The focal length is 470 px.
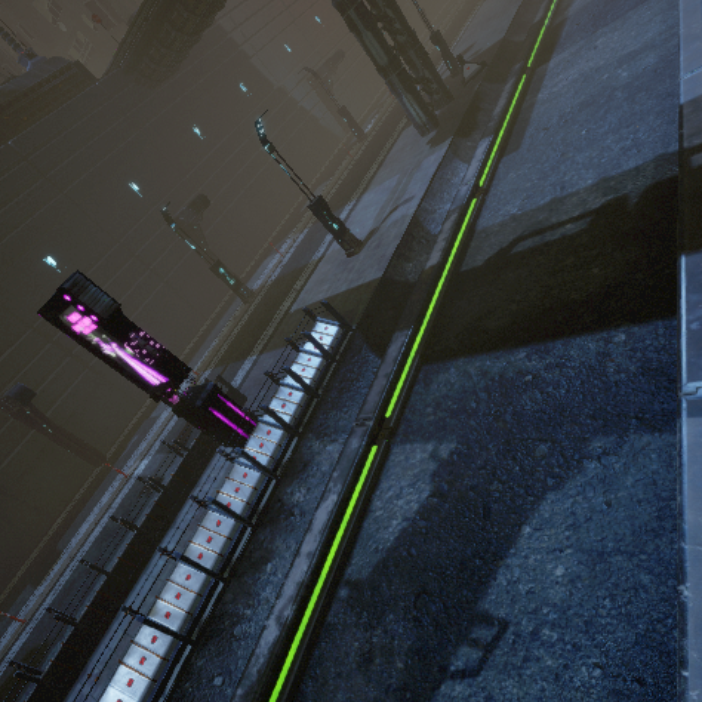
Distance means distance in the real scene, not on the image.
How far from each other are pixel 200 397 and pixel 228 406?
766mm

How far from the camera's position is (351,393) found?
12.8 m

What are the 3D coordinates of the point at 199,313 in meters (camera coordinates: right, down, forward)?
(-8.57, -2.14, 26.86)

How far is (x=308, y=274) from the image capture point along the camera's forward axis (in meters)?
20.2

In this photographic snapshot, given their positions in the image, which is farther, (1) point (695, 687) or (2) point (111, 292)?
(2) point (111, 292)

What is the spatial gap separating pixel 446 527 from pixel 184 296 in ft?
71.3

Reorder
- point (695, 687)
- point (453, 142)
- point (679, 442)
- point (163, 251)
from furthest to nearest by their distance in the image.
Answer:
1. point (163, 251)
2. point (453, 142)
3. point (679, 442)
4. point (695, 687)

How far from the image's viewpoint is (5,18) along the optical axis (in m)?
36.6

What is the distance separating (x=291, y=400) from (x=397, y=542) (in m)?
4.81

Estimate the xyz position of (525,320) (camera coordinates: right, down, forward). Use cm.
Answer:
(403, -70, 1093)

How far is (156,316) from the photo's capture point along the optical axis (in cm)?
2501

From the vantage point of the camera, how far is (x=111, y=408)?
22755mm

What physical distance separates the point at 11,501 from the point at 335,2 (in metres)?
24.5

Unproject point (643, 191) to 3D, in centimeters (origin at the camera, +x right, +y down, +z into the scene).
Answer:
(695, -378, 1122)

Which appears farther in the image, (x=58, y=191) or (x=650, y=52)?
(x=58, y=191)

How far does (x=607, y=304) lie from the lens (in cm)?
961

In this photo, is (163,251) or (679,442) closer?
(679,442)

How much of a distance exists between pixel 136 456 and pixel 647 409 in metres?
18.0

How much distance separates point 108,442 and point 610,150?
23.1m

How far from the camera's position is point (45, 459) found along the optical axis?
20573 millimetres

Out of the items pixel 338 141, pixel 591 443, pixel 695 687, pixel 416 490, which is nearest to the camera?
pixel 695 687

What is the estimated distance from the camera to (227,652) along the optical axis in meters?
9.34

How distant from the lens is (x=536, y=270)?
11.9 meters
